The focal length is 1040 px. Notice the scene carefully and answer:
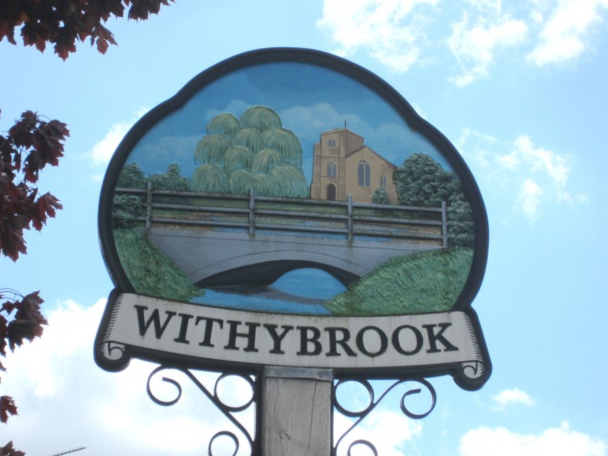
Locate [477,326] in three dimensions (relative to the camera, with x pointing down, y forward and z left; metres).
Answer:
(0.84, 8.85, -1.47)

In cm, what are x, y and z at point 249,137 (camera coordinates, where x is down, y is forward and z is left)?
(-82, 945, 49)

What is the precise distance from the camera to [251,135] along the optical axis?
9.47m

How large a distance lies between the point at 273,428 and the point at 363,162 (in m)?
2.68

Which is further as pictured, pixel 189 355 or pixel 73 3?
pixel 189 355

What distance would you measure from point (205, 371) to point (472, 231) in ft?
9.03

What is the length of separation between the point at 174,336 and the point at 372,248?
1961 mm

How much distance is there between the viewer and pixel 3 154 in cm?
689

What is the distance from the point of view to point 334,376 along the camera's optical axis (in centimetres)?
853

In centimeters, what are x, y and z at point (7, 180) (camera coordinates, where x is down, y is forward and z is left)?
(-30, 659, 188)

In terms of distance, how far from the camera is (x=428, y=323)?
880cm

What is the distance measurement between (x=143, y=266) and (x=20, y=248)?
2176 mm

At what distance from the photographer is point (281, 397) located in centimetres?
830

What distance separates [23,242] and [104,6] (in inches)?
66.4

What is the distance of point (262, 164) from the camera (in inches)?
368

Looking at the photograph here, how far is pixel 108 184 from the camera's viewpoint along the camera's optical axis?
9.01 meters

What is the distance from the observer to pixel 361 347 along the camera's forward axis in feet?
28.2

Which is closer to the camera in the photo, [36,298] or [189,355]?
[36,298]

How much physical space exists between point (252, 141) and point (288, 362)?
7.10 ft

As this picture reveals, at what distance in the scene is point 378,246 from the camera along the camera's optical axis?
924 centimetres

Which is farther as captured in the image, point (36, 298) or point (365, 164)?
point (365, 164)
